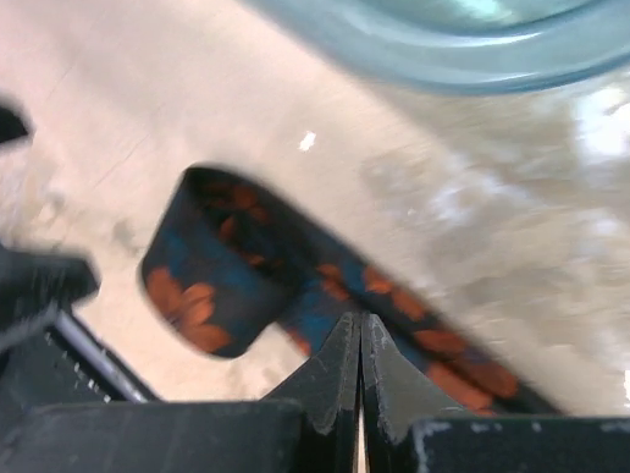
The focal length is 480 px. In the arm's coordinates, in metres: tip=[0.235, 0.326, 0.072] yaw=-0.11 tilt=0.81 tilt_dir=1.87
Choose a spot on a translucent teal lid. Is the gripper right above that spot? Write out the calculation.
Translucent teal lid: pixel (451, 28)
Spot straight below the gripper: (413, 290)
Offset right in the picture ~ 0.014 m
Offset up in the picture ~ 0.100 m
Picture right, in the arm's axes = (cos(yaw), sin(yaw)) = (cos(-0.11), sin(-0.11)) = (0.994, -0.110)
Picture up, in the arm's axes = (-sin(yaw), cos(yaw)) = (0.110, 0.994)
Move = offset right * picture right + offset up * picture up = 0.014 * (0.994, -0.110) + 0.100 * (0.110, 0.994) = (0.025, 0.098) m
Target = tip + move = (0.235, 0.326) + (0.025, 0.098) = (0.260, 0.424) m
Distance to move = sqrt(0.025**2 + 0.098**2) = 0.101 m
Lined up (within 0.02 m)? 0.101 >= 0.02, so no
